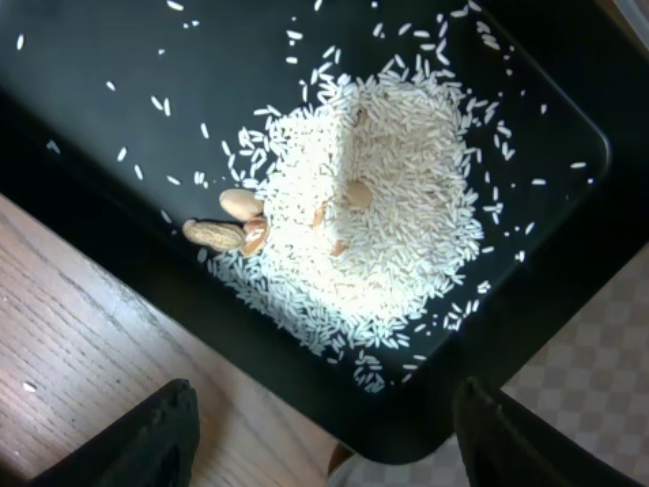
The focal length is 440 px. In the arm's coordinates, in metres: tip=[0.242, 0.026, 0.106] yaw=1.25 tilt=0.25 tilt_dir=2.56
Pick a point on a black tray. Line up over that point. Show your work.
Black tray: at (621, 124)
Spot straight below the gripper: (305, 265)
Error right in the picture ≈ 0.136 m
Error up in the picture ≈ 0.065 m
Picture right, in the arm's axes = (cos(yaw), sin(yaw)) = (cos(1.25), sin(1.25)) = (0.315, 0.949)
Picture up, in the arm's axes = (-sin(yaw), cos(yaw)) = (-0.949, 0.315)
Move = error right × picture right + error up × picture up = 0.136 × (0.315, 0.949) + 0.065 × (-0.949, 0.315) = (-0.019, 0.150) m
Target = tip + move = (0.242, 0.026) + (-0.019, 0.150) = (0.223, 0.176) m
Length of the move = √((-0.019)² + 0.150²) = 0.151 m
Already lined up (within 0.02 m)? 0.151 ≥ 0.02, so no
